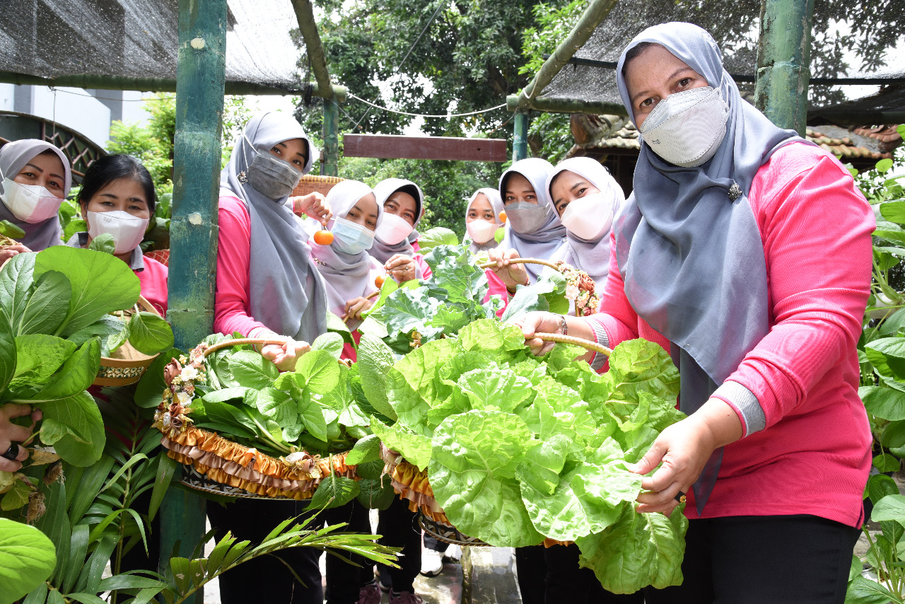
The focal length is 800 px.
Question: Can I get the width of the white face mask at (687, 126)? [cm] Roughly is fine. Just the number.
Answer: 14

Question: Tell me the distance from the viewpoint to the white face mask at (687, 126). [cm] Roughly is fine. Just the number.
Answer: 127

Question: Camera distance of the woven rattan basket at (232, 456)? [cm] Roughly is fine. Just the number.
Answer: 133

